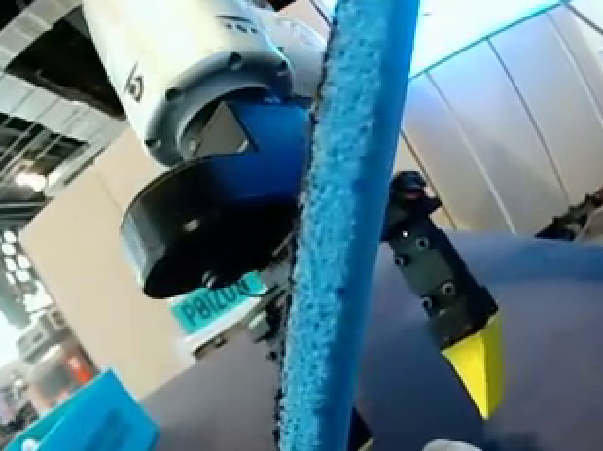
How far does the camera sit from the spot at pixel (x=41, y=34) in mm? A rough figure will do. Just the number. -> 4090
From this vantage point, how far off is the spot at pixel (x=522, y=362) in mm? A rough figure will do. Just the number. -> 280
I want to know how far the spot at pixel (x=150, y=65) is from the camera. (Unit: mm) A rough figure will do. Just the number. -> 203
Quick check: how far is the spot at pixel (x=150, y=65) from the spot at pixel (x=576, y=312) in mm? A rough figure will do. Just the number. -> 365
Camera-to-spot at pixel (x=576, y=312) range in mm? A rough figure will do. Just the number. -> 292
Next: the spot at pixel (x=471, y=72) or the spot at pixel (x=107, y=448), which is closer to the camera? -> spot at pixel (x=107, y=448)
